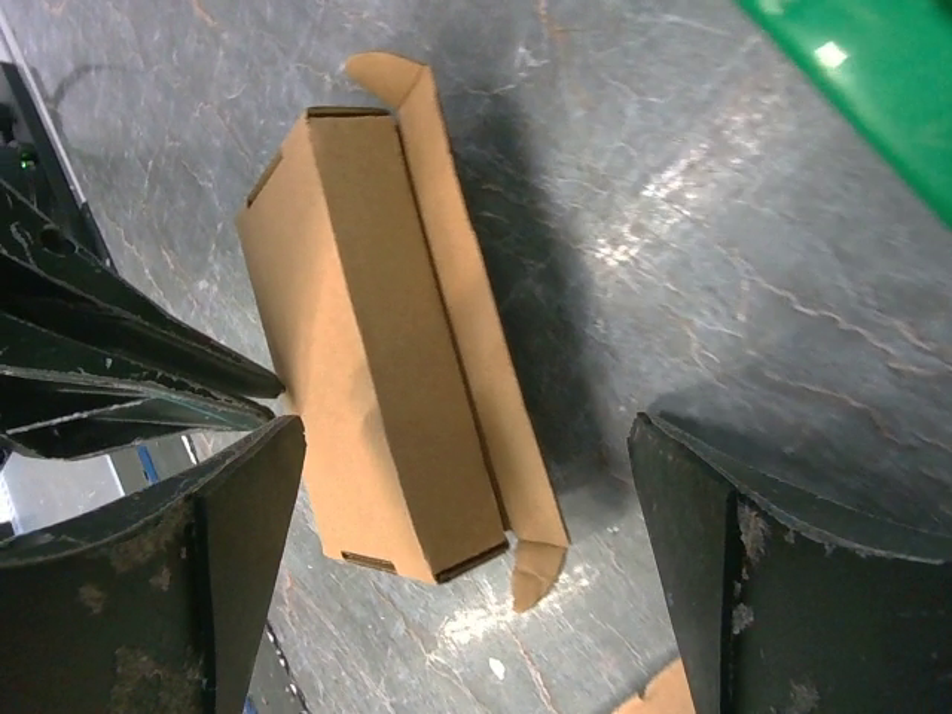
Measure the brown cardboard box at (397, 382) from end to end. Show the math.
Physical size ≈ 12.9 cm
Opposite edges: (318, 108), (454, 574)
Size in the image = √((454 − 318)² + (574 − 108)²) = 485 px
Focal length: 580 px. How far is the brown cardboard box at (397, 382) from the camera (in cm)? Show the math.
Depth = focal length × physical size / size in the image = 580 × 12.9 / 485 = 15.4 cm
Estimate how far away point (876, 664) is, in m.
0.063
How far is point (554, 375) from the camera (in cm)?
16.8
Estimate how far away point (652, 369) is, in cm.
14.9
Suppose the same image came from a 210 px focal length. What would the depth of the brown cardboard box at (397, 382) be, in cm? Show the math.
Depth = focal length × physical size / size in the image = 210 × 12.9 / 485 = 5.6 cm
